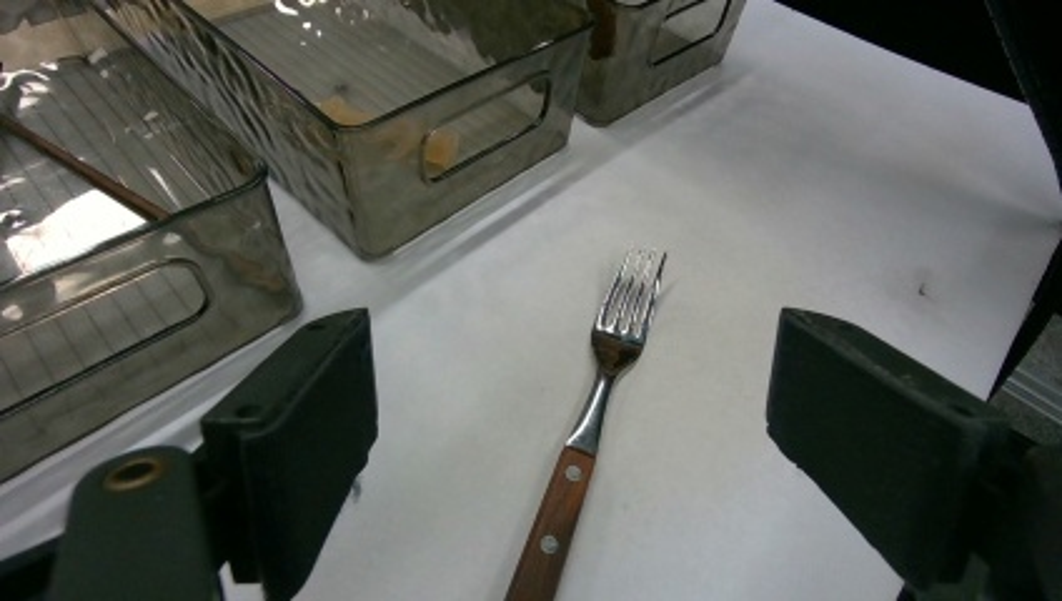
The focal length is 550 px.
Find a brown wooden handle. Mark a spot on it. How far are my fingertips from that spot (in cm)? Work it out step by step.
Where the fingertips would meet: pixel (577, 337), depth: about 11.4 cm
Brown wooden handle: pixel (537, 577), depth: about 17.8 cm
Forward = object depth - fingertip depth = 17.8 - 11.4 = 6.4 cm
Right of the fingertips: about -0.7 cm
Down from the fingertips: about 8.3 cm
Total distance = sqrt(forward^2 + right^2 + down^2) = sqrt(6.4^2 + (-0.7)^2 + 8.3^2) = 10.5 cm
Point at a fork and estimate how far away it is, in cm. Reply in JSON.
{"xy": [629, 306], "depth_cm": 26.0}
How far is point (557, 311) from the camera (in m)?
0.255
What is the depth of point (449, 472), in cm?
20.4
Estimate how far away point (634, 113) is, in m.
0.360
